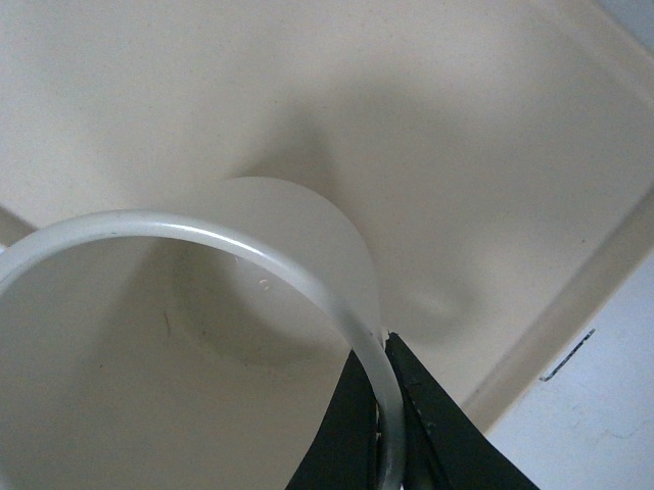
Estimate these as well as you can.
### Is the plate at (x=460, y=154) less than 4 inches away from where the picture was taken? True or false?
false

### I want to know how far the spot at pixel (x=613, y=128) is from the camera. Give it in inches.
6.9 inches or so.

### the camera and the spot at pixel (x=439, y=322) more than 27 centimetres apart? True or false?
false

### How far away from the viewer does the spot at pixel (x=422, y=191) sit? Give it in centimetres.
Roughly 17.8 centimetres.

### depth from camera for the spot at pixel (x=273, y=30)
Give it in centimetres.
16.5 centimetres.

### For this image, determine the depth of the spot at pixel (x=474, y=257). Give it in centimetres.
That's 18.4 centimetres.

